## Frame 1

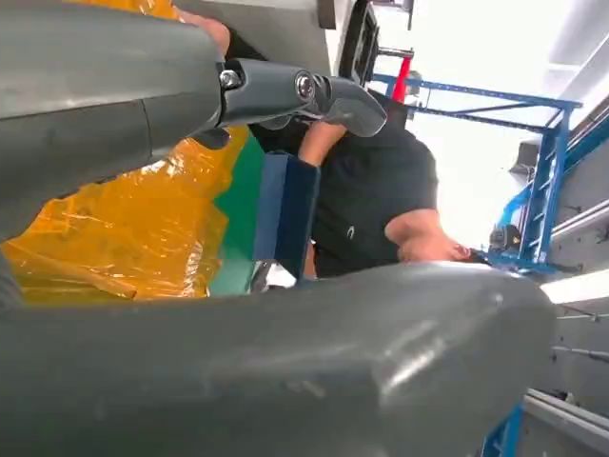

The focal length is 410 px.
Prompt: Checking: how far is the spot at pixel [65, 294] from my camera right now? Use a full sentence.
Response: In camera coordinates, the spot at pixel [65, 294] has a depth of 35.6 centimeters.

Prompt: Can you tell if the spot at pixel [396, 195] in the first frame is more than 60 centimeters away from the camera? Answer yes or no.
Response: yes

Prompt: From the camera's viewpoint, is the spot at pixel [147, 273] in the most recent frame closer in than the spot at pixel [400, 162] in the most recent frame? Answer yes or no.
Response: yes

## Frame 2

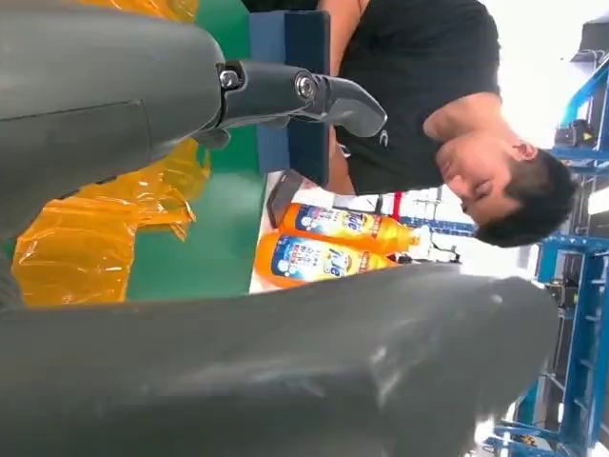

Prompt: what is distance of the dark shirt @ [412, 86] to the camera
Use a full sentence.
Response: From the viewpoint of this photo, the dark shirt @ [412, 86] is 74.6 centimeters away.

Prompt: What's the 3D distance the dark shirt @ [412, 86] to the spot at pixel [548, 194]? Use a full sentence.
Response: The actual distance between the dark shirt @ [412, 86] and the spot at pixel [548, 194] is close to 30.7 centimeters.

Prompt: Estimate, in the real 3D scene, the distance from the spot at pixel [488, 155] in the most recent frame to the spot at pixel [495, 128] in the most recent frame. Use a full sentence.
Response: The direct distance between the spot at pixel [488, 155] in the most recent frame and the spot at pixel [495, 128] in the most recent frame works out to 5.3 centimeters.

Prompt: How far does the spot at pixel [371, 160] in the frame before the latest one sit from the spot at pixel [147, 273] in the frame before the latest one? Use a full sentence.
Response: The direct distance between the spot at pixel [147, 273] in the frame before the latest one and the spot at pixel [371, 160] in the frame before the latest one works out to 71.1 centimeters.

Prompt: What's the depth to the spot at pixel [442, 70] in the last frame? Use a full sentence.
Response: The spot at pixel [442, 70] in the last frame is at a depth of 72.7 centimeters.

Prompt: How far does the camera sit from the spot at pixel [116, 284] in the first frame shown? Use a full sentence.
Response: Looking through the camera, the spot at pixel [116, 284] in the first frame shown is about 42.3 centimeters away.

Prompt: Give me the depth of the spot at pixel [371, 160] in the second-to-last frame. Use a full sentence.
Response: The distance between the lens and the spot at pixel [371, 160] in the second-to-last frame is 105.8 centimeters.

